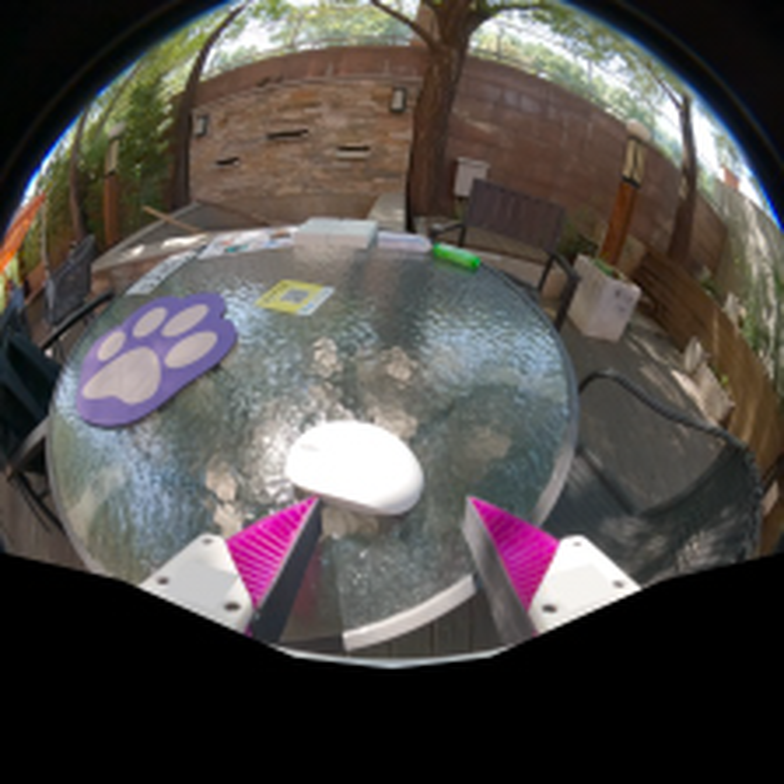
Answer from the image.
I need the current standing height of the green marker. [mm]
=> Approx. 21 mm
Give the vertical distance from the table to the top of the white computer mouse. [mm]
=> Approx. 25 mm
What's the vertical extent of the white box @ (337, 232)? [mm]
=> Approx. 28 mm
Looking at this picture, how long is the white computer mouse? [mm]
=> Approx. 91 mm
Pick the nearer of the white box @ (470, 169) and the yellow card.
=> The yellow card
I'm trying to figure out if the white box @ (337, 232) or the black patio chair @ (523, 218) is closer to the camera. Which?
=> The white box
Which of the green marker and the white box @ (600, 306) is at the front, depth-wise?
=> The green marker
